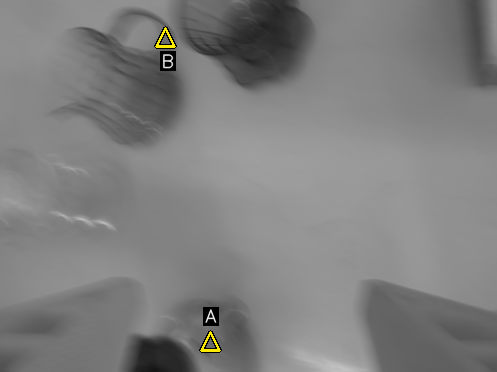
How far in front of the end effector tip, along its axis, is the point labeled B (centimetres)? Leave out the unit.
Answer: 28.6
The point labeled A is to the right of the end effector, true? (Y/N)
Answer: N.
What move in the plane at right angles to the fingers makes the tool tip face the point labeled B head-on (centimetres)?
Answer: 9.1 left, 6.9 up
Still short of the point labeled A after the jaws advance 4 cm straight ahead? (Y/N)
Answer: Y.
